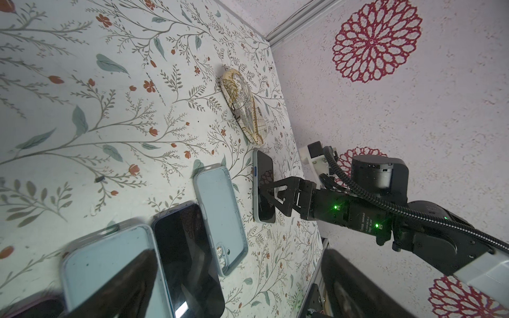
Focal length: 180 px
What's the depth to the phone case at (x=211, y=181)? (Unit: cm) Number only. 28.0
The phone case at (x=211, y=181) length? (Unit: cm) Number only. 15.3
